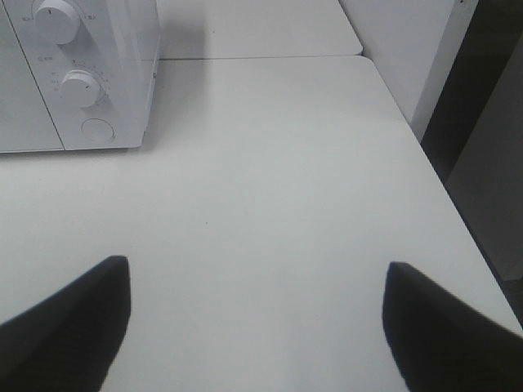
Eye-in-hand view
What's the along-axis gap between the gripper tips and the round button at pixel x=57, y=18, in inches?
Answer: about 12.0 inches
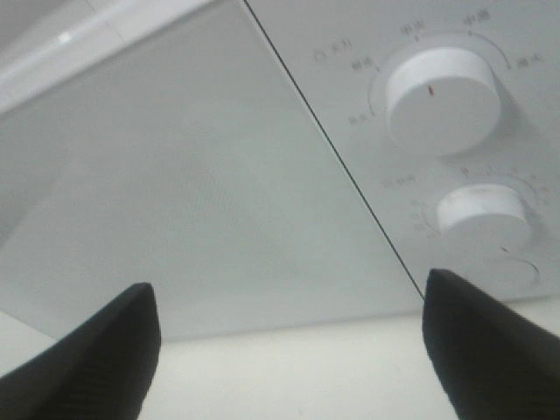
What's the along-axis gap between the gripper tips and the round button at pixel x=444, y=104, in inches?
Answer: about 1.8 inches
